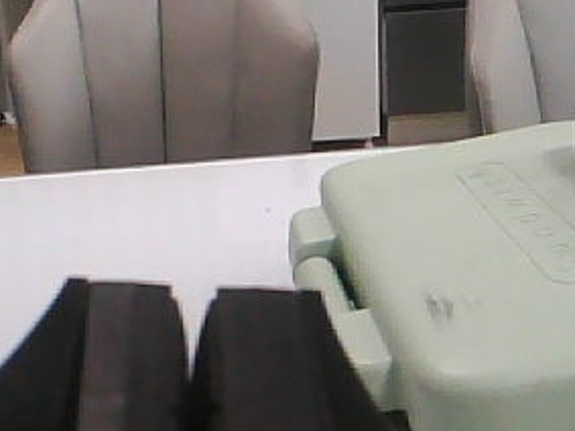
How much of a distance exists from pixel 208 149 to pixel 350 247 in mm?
1182

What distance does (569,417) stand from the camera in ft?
1.205

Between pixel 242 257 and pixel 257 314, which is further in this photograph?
pixel 242 257

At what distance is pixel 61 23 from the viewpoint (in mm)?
1546

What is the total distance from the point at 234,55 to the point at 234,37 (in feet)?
0.097

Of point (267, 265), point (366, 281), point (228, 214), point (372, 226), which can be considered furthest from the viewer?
point (228, 214)

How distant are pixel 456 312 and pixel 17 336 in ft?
1.059

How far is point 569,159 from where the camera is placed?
20.99 inches

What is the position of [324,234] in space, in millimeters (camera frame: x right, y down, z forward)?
(19, 10, 520)

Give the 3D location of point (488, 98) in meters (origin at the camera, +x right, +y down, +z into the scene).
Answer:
(0.260, -0.153, 1.317)

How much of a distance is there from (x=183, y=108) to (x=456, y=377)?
4.334ft

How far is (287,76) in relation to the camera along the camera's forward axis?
154.0 cm

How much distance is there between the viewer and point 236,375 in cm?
9.6

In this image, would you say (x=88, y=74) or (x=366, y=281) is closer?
(x=366, y=281)

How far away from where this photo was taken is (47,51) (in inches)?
59.97

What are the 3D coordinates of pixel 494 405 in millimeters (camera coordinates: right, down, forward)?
(71, 65, 363)

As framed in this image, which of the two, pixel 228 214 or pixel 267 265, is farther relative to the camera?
pixel 228 214

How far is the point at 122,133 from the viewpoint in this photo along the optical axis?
163.3 centimetres

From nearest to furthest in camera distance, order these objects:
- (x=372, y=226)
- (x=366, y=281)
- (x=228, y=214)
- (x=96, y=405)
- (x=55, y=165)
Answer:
(x=96, y=405)
(x=366, y=281)
(x=372, y=226)
(x=228, y=214)
(x=55, y=165)

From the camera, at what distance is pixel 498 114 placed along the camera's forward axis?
1.325m

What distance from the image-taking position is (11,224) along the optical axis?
0.804 m

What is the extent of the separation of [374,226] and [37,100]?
3.693ft

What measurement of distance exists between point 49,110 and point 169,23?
10.02 inches
